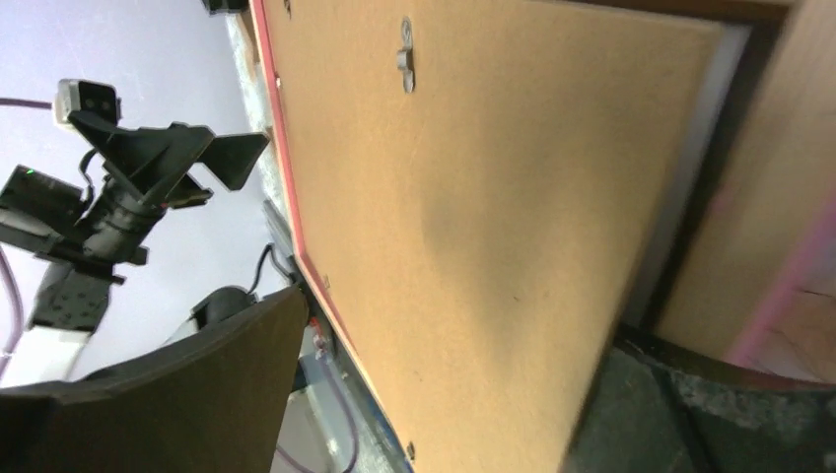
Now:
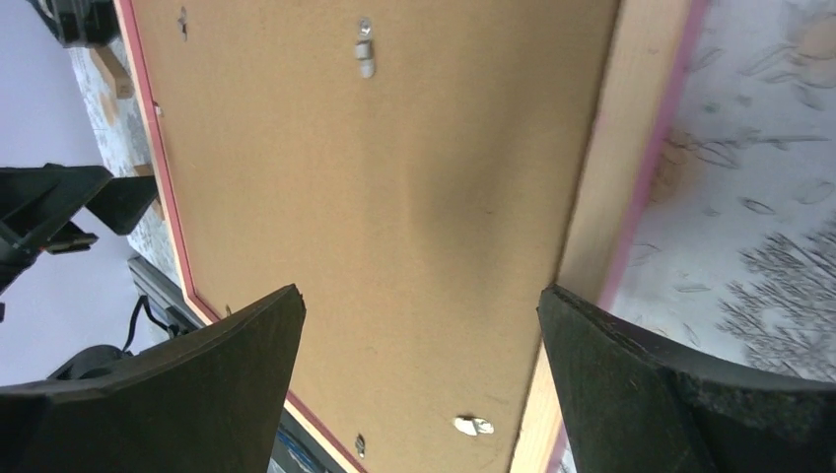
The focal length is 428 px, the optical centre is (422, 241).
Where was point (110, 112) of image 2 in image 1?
[251, 70]
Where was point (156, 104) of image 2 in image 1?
[277, 76]
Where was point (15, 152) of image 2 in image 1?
[181, 102]
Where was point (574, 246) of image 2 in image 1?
hidden
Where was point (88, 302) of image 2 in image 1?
[230, 237]
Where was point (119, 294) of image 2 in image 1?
[255, 234]
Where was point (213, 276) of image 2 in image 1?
[322, 251]
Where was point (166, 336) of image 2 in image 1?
[287, 281]
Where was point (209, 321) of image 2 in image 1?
[317, 289]
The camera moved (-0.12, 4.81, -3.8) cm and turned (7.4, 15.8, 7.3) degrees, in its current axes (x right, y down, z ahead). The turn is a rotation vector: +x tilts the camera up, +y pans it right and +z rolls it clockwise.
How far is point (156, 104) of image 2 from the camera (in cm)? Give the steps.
In image 1: (277, 76)
Lens distortion: small
With the camera's turn undone = (277, 76) rotated by (-7.4, -15.8, -7.3) degrees = (118, 147)
Disparity in y = 147 − 104 = 43 px
Pixels from centre = 147 − 241 = -94 px
Depth = (focal length × move down − pixels from centre × move ahead) ÷ disparity = (428 × 4.81 − (-94) × (-3.8)) ÷ 43 = (2058.68 − 357.2) ÷ 43 = 1701.48 ÷ 43 = 39.6 cm
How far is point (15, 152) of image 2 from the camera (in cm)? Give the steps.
In image 1: (181, 102)
Lens distortion: small
With the camera's turn undone = (181, 102) rotated by (-7.4, -15.8, -7.3) degrees = (-13, 182)
Disparity in y = 182 − 152 = 30 px
Pixels from centre = 182 − 241 = -59 px
Depth = (focal length × move down − pixels from centre × move ahead) ÷ disparity = (428 × 4.81 − (-59) × (-3.8)) ÷ 30 = (2058.68 − 224.2) ÷ 30 = 1834.48 ÷ 30 = 61.1 cm
